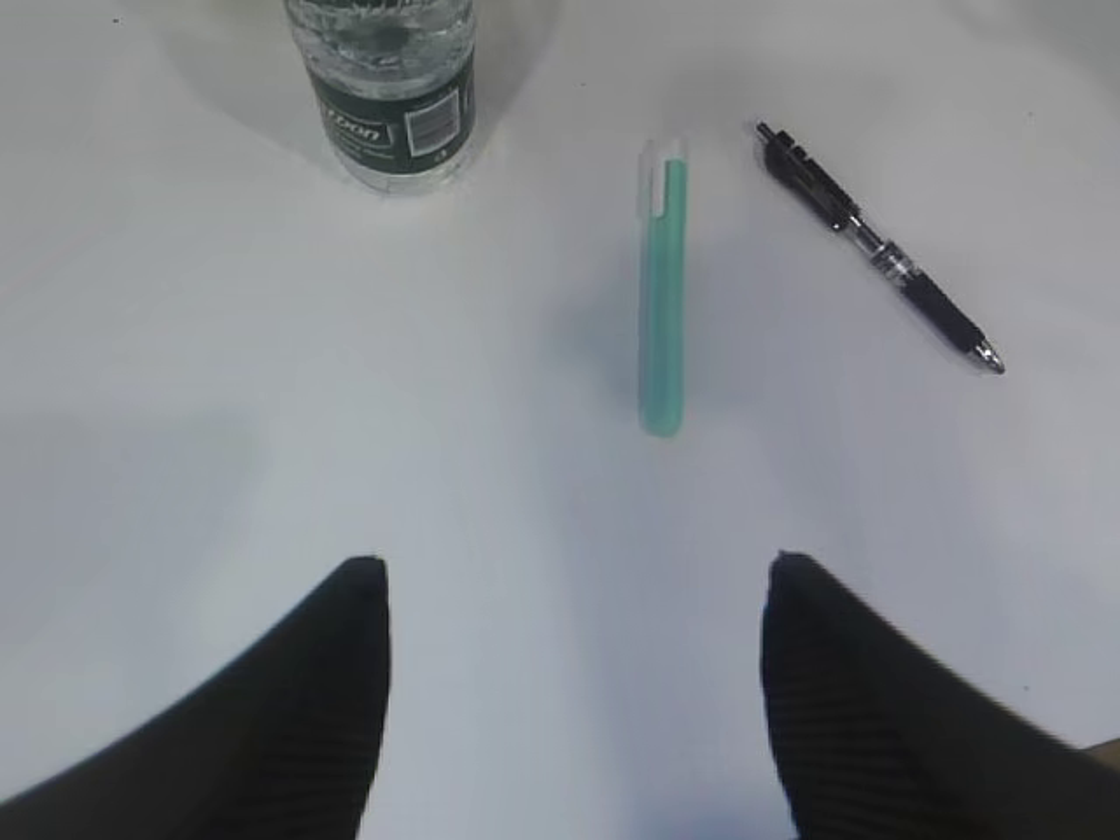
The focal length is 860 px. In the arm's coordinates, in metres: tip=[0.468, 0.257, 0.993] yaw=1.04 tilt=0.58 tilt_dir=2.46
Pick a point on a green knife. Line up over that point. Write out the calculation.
Green knife: pixel (664, 289)
Where the gripper would land: (510, 587)
Offset right in the image ~ 0.061 m
Offset up in the image ~ 0.122 m
Image right, in the arm's axes = (cos(yaw), sin(yaw)) = (cos(1.04), sin(1.04)) = (0.506, 0.862)
Image up, in the arm's axes = (-sin(yaw), cos(yaw)) = (-0.862, 0.506)
Move = offset right * image right + offset up * image up = 0.061 * (0.506, 0.862) + 0.122 * (-0.862, 0.506) = (-0.074, 0.114) m
New position = tip + move = (0.468, 0.257) + (-0.074, 0.114) = (0.394, 0.371) m
Distance to move = sqrt((-0.074)**2 + 0.114**2) = 0.136 m
Lined up before the move (within 0.02 m)? 0.136 >= 0.02, so no
